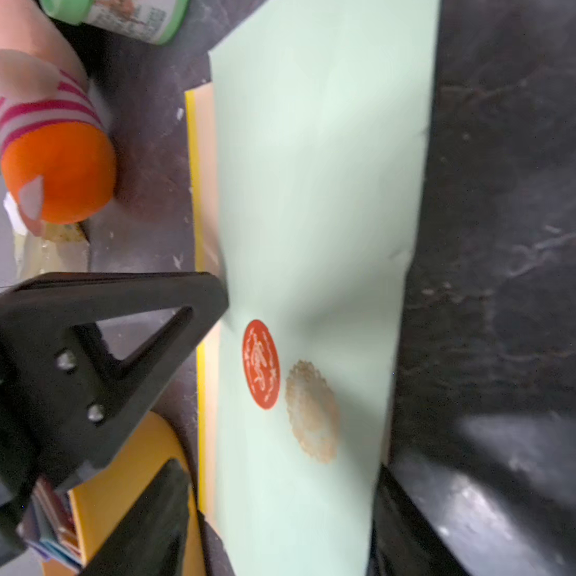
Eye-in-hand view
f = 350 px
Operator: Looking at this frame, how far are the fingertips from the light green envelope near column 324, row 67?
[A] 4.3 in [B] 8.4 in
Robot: A
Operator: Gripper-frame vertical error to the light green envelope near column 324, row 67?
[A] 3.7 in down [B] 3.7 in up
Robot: B
